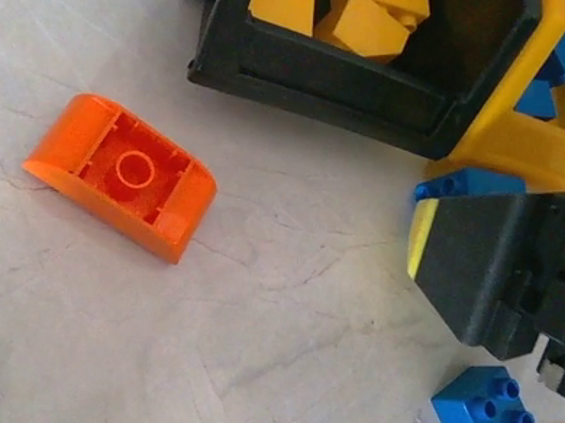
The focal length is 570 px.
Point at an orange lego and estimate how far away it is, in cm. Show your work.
Pixel: (100, 157)
Edges: (54, 125), (198, 219)
Size in the image = sqrt((198 - 54)**2 + (219 - 125)**2) = 172 px
True size ~ 5.8 cm
Distance from the camera = focal length * true size / size in the image = 570 * 5.8 / 172 = 19.2 cm
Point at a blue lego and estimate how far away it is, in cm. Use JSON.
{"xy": [484, 417], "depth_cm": 23.5}
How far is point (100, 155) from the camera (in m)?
0.191
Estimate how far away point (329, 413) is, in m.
0.230
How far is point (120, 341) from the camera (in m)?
0.200
